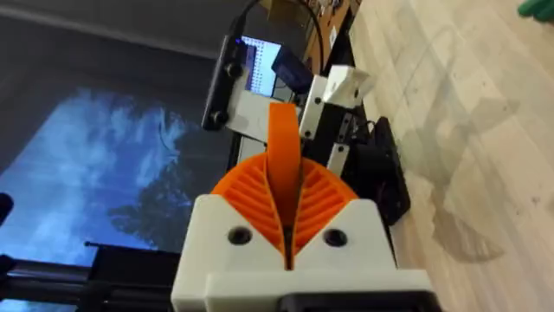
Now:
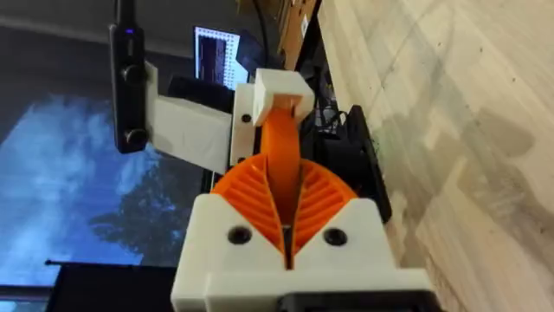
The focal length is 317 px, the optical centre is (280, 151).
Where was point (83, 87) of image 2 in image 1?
[109, 82]
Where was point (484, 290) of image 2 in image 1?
[480, 257]
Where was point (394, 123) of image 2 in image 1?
[416, 134]
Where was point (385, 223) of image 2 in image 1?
[404, 213]
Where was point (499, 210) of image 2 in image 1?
[493, 199]
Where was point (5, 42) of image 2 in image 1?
[40, 36]
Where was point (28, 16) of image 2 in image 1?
[62, 13]
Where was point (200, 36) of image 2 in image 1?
hidden
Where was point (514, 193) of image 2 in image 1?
[505, 187]
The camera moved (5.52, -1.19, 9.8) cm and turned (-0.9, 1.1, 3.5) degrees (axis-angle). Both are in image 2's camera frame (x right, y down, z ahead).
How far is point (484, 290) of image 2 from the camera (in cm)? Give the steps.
Same point in image 1: (480, 257)
Lens distortion: small
With the camera's turn undone = (480, 257) rotated by (0.9, -1.1, -3.5) degrees = (476, 238)
Disparity in y = 238 − 290 = -52 px
Pixels from centre = 238 − 151 = 87 px
Depth = (focal length × move down − pixels from centre × move ahead) ÷ disparity = (317 × (-1.19) − 87 × 9.8) ÷ (-52) = (-377.23 − 852.6) ÷ (-52) = -1229.83 ÷ (-52) = 23.7 cm
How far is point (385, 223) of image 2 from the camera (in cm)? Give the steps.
Same point in image 1: (404, 213)
Lens distortion: small
With the camera's turn undone = (404, 213) rotated by (0.9, -1.1, -3.5) degrees = (400, 200)
Disparity in y = 200 − 223 = -23 px
Pixels from centre = 200 − 151 = 49 px
Depth = (focal length × move down − pixels from centre × move ahead) ÷ disparity = (317 × (-1.19) − 49 × 9.8) ÷ (-23) = (-377.23 − 480.2) ÷ (-23) = -857.43 ÷ (-23) = 37.3 cm
